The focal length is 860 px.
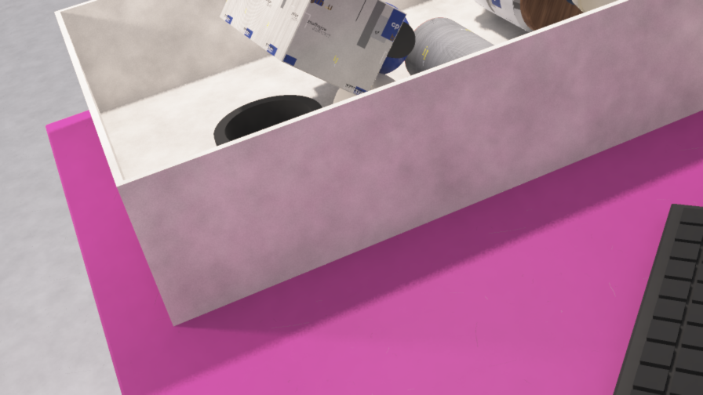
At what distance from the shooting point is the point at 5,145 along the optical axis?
2.670 metres

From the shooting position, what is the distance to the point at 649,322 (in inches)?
19.87

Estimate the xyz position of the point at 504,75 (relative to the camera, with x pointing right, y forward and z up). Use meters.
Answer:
(0.111, 0.617, 0.088)

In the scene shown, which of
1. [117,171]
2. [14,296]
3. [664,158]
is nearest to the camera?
[117,171]

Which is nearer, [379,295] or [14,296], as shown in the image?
[379,295]

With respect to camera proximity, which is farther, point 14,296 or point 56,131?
point 14,296

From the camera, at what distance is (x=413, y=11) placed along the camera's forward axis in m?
0.997

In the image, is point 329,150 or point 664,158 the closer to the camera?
point 329,150

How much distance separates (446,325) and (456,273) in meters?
0.052

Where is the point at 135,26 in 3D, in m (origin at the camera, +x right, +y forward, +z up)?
(-0.226, 0.897, 0.179)

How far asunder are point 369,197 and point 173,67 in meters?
0.401

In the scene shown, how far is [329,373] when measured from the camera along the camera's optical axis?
1.769ft

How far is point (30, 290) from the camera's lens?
6.521ft

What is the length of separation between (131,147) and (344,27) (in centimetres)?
31.3

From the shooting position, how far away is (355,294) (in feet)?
1.964

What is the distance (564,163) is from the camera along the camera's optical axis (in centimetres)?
67.9

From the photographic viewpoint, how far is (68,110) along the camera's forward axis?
2804 mm

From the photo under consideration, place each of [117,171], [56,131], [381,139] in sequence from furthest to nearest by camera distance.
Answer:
[56,131]
[381,139]
[117,171]

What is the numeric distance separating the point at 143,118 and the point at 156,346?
0.362 meters

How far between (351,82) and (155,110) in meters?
0.335

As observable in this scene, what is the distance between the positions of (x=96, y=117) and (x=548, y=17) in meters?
0.452

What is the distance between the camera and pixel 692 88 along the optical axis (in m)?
0.695

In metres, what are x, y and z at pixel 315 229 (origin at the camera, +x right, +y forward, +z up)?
(-0.026, 0.616, -0.023)
